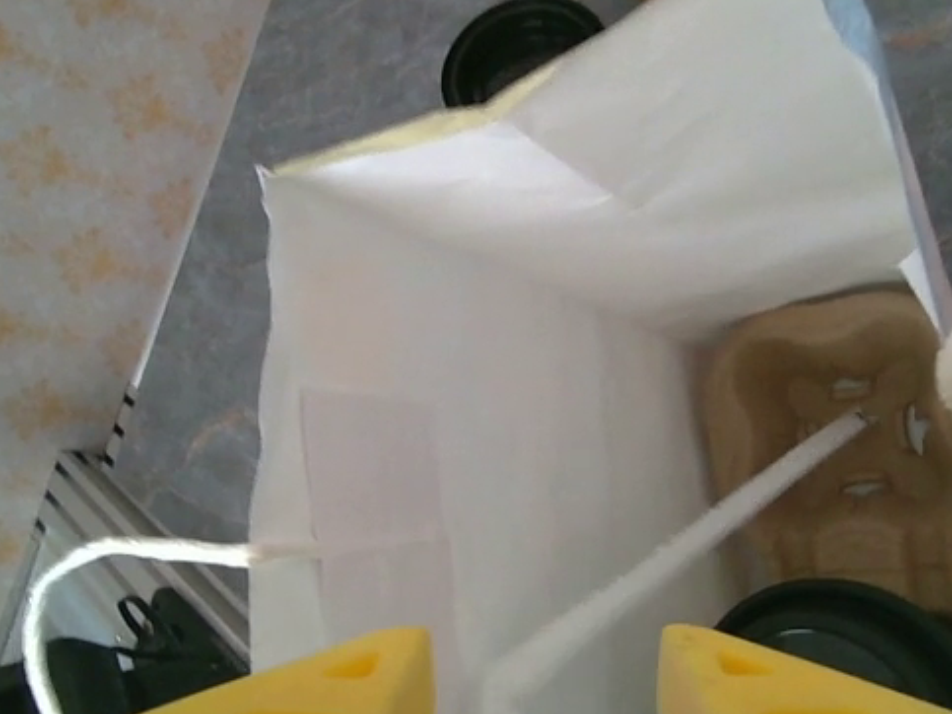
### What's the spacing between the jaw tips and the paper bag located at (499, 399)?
About 13.3 cm.

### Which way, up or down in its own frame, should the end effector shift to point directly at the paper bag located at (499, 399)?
Down.

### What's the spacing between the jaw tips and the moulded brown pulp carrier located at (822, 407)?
About 27.5 cm.

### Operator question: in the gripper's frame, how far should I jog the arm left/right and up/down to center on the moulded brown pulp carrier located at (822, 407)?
Right by 12.2 cm / down by 9.1 cm.

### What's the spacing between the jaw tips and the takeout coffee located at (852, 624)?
About 15.2 cm.

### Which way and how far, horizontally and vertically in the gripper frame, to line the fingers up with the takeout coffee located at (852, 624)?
Right by 8.5 cm / down by 8.4 cm.

